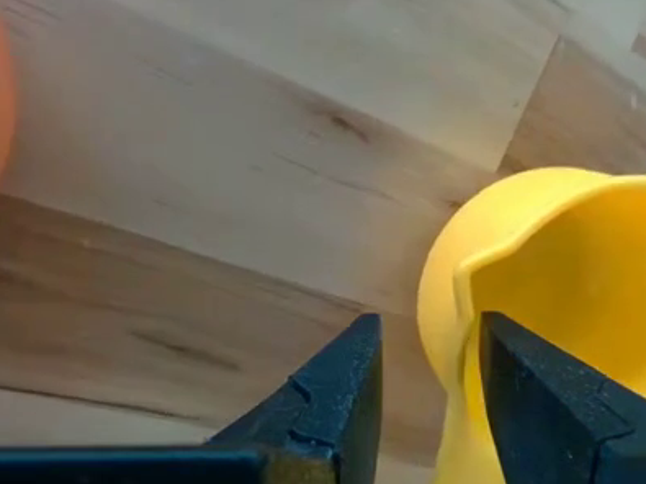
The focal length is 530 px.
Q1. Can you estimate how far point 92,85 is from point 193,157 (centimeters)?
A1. 2.3

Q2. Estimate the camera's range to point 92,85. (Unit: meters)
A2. 0.112

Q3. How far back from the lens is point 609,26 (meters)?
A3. 0.128

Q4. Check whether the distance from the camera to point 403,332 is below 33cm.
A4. Yes.

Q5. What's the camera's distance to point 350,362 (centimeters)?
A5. 8.0

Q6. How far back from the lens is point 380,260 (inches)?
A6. 5.3

